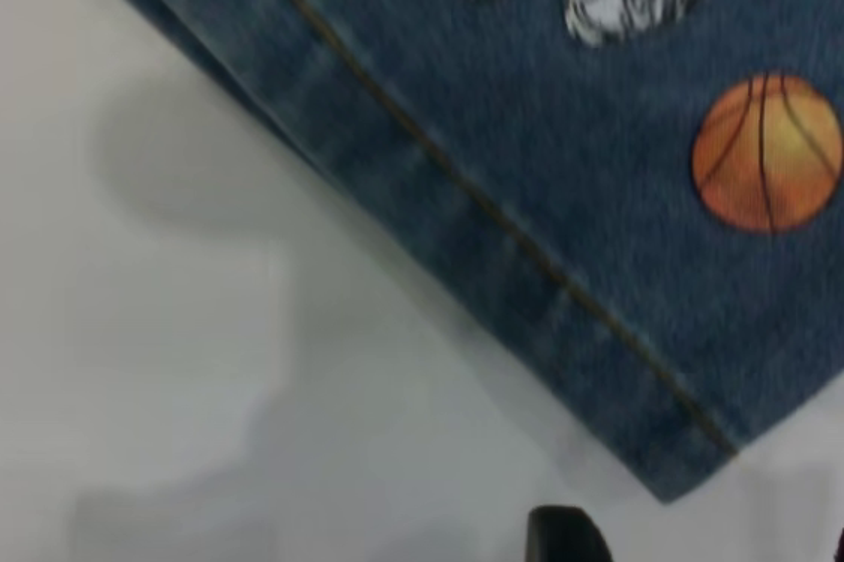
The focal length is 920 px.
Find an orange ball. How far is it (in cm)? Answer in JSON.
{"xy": [765, 161], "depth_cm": 16.7}
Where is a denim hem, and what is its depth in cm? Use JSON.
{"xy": [309, 86], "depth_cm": 15.4}
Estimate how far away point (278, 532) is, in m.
0.179
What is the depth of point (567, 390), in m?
0.171
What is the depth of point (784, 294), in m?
0.171
